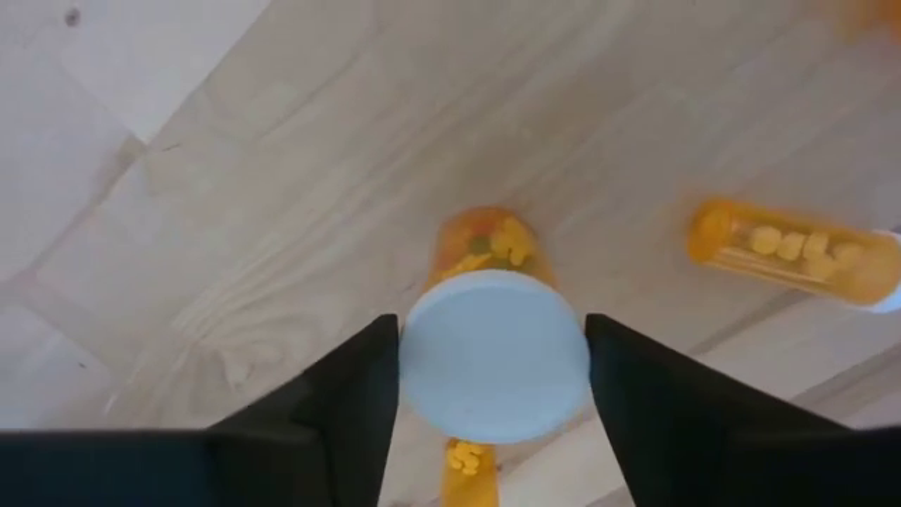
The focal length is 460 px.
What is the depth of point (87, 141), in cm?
15.4
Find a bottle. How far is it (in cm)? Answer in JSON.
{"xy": [836, 261], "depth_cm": 14.3}
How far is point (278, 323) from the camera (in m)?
0.180
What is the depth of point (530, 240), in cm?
15.5
